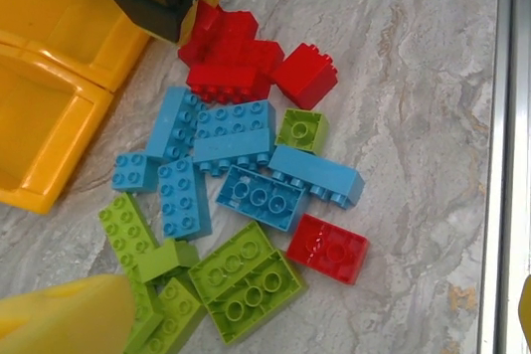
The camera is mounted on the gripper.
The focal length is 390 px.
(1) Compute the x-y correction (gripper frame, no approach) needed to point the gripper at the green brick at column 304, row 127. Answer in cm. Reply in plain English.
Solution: To center the green brick at column 304, row 127 on the tool axis, the gripper moves 1.5 centimeters to the left and 4.2 centimeters down.
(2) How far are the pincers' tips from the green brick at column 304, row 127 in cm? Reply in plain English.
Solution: The gap between the jaw tips and the green brick at column 304, row 127 is about 21.5 centimeters.
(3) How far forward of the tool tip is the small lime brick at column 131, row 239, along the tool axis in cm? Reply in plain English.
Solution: The fingertips would come level with the small lime brick at column 131, row 239 after a forward move of 18.2 centimeters.
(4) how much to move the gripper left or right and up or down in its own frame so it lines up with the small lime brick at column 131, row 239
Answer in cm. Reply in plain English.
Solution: The alignment correction needed for the small lime brick at column 131, row 239 in the gripper frame is 15.5 centimeters to the left and 12.9 centimeters down.
